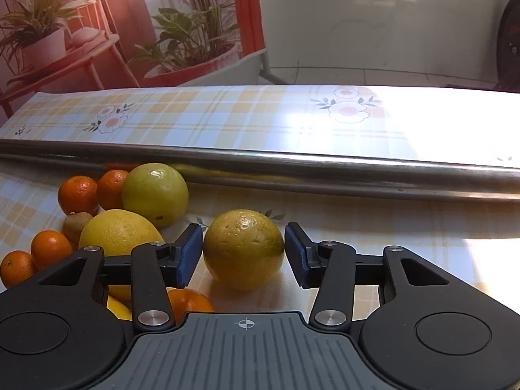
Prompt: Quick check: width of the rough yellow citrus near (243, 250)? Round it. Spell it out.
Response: four centimetres

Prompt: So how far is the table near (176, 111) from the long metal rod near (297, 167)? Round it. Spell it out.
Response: eighteen centimetres

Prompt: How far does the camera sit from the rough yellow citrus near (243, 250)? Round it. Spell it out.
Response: thirteen centimetres

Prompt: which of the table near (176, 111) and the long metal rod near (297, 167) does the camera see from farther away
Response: the table

